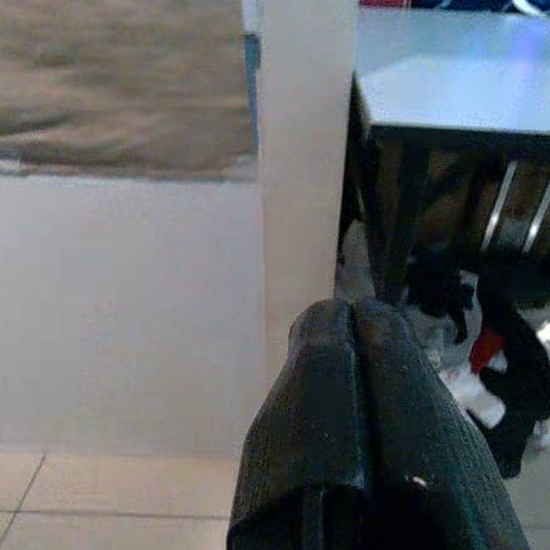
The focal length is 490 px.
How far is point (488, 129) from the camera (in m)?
0.42
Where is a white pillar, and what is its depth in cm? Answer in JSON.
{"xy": [307, 150], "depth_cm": 53.1}
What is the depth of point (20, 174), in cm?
55.8
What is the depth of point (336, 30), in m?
0.46
